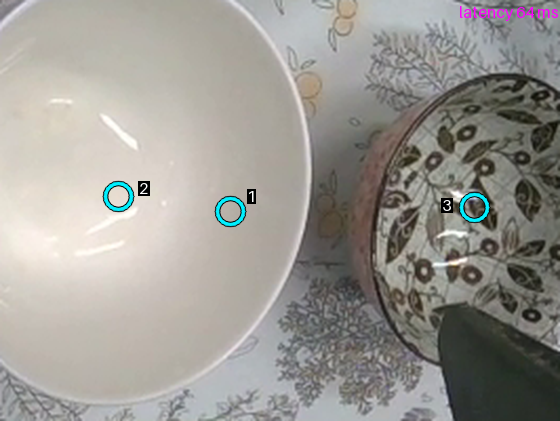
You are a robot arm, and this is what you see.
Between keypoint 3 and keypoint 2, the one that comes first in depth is keypoint 2.
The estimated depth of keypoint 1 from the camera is 265 mm.
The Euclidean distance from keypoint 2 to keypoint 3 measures 177 mm.
